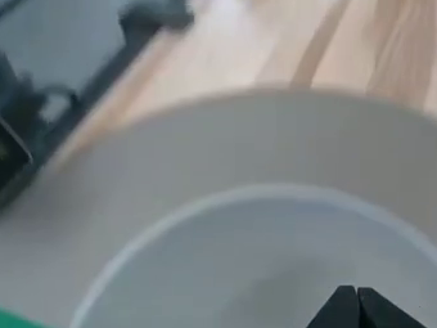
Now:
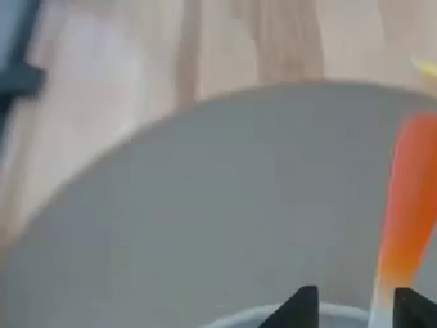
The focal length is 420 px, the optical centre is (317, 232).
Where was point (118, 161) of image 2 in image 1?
[227, 105]
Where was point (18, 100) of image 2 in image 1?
[166, 29]
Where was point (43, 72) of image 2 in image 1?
[194, 15]
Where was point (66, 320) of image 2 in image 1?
[136, 207]
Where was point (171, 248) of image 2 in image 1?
[245, 187]
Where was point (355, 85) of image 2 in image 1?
out of view
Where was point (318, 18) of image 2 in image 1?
[432, 64]
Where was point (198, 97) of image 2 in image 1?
[313, 81]
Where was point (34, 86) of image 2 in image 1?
[183, 23]
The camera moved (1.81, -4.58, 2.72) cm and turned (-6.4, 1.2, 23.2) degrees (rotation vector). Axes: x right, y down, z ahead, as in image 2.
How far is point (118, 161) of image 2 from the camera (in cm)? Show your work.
Same point in image 1: (227, 105)
Lens distortion: small
With the camera's turn undone = (227, 105) rotated by (6.4, -1.2, -23.2) degrees = (160, 103)
Shift in y = 103 - 161 = -58 px
Pixels from centre = 103 - 232 = -129 px
Depth = (focal length · move down - pixels from centre · move ahead) / shift = (420 · (-4.58) - (-129) · 2.72) / (-58) = (-1923.6 - (-350.88)) / (-58) = -1572.72 / (-58) = 27.1 cm
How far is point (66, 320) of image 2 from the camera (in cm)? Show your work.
Same point in image 1: (136, 207)
Lens distortion: small
With the camera's turn undone = (136, 207) rotated by (6.4, -1.2, -23.2) degrees = (121, 237)
Shift in y = 237 - 320 = -83 px
Pixels from centre = 237 - 232 = 5 px
Depth = (focal length · move down - pixels from centre · move ahead) / shift = (420 · (-4.58) - 5 · 2.72) / (-83) = (-1923.6 - 13.6) / (-83) = -1937.2 / (-83) = 23.3 cm
